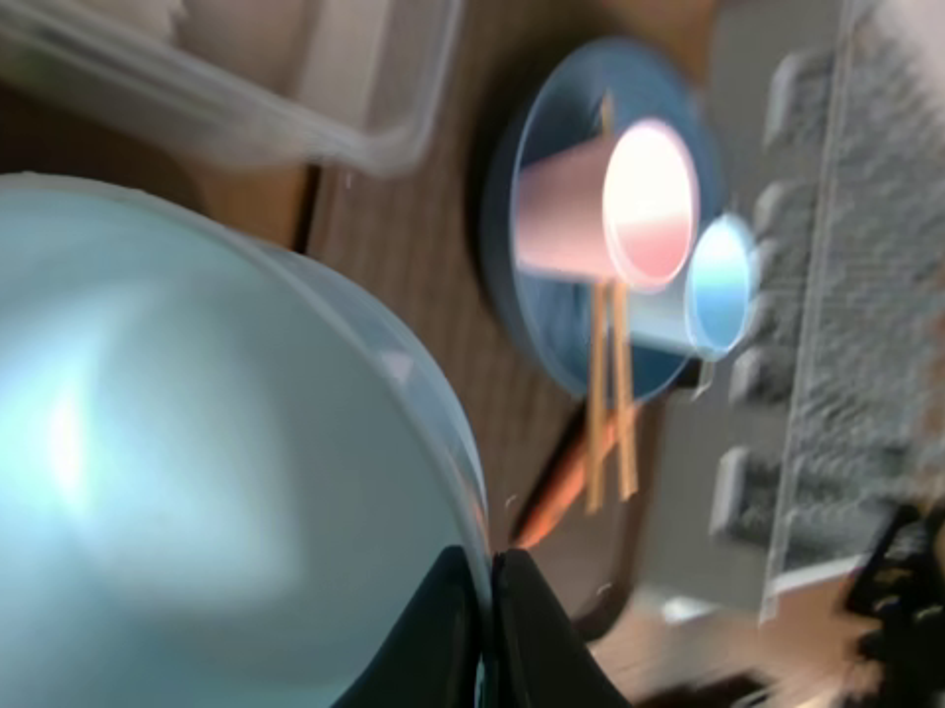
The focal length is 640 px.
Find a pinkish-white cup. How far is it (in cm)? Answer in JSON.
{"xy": [605, 195], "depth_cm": 28.5}
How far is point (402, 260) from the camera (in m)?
0.32
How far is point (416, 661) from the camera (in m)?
0.06
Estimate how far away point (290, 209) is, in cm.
27.9
